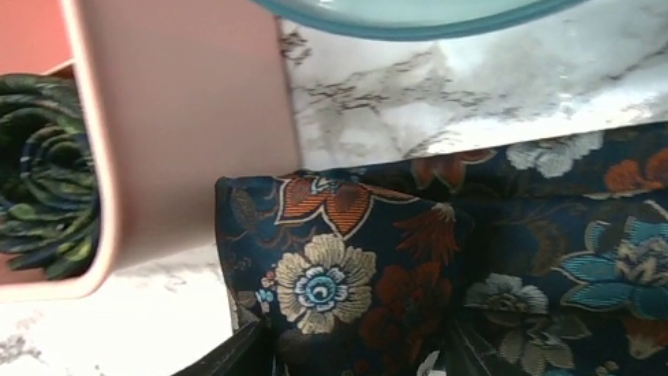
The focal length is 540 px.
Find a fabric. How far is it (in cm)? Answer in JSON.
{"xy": [18, 162], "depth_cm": 18.9}
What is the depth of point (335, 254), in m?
0.122
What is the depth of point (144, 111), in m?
0.133
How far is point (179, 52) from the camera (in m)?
0.145
